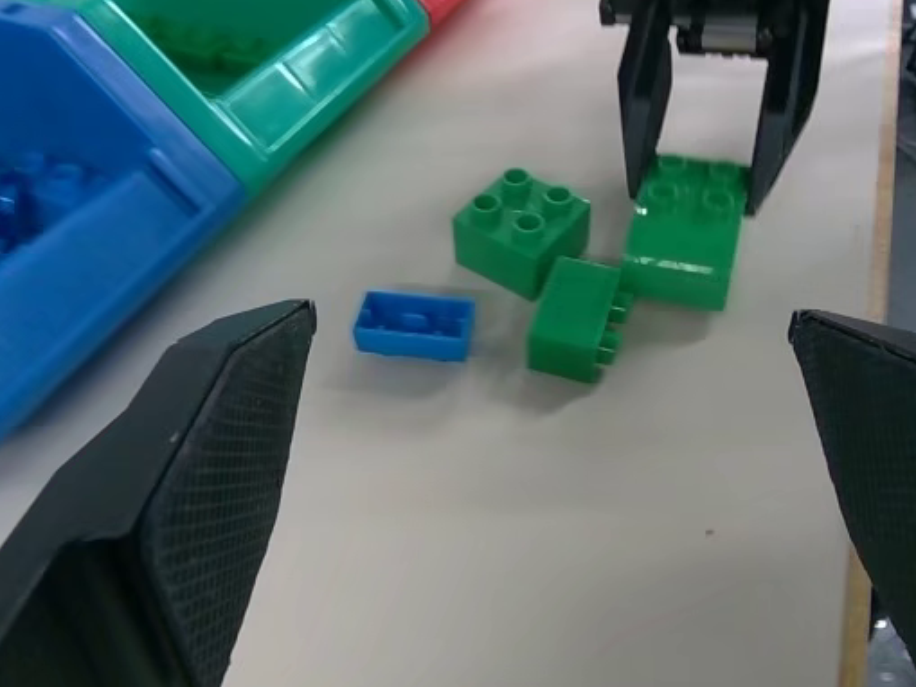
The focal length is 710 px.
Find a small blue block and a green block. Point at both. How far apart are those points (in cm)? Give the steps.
Small blue block: pixel (398, 326), depth ≈ 20.7 cm
Green block: pixel (522, 223), depth ≈ 22.1 cm
Offset in the image plane ≈ 4.8 cm
Depth offset = 22.1 − 20.7 = 1.4 cm
Total distance = √(offset in the image plane² + depth offset²) = √(4.8² + 1.4²) = 5.0 cm
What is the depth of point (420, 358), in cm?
20.9
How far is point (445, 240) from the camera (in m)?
0.246
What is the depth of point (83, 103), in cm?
20.7
